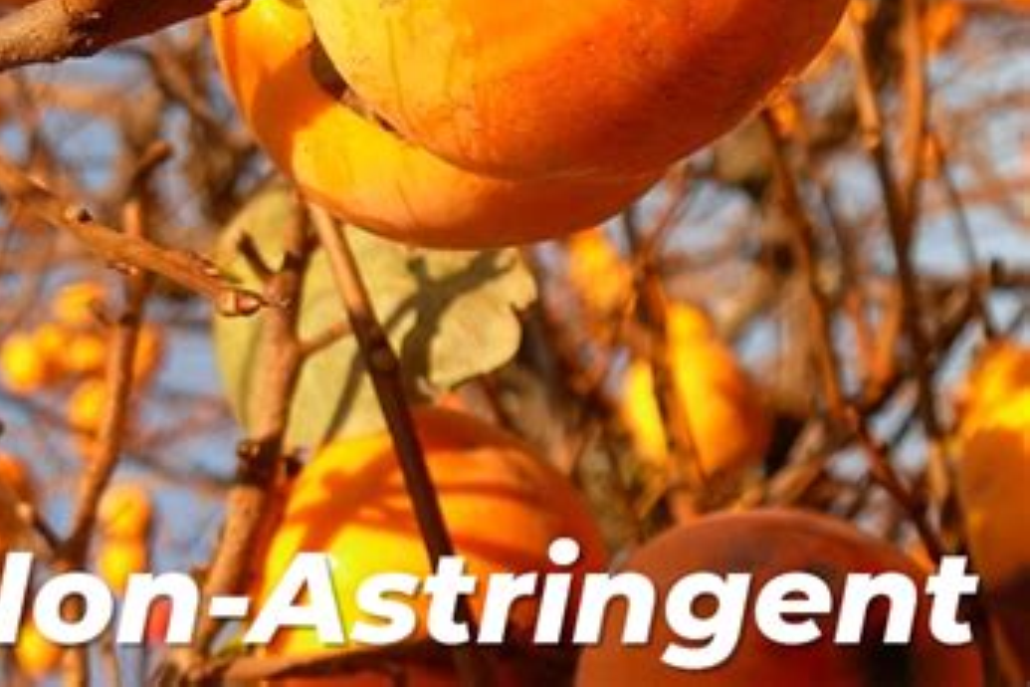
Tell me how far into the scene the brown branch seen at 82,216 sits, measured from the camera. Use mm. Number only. 378
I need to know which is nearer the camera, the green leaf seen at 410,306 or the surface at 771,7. surface at 771,7
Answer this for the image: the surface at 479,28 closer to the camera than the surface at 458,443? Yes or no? yes
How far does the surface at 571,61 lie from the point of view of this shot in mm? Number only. 386
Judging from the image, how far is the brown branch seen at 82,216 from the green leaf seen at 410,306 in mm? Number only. 212
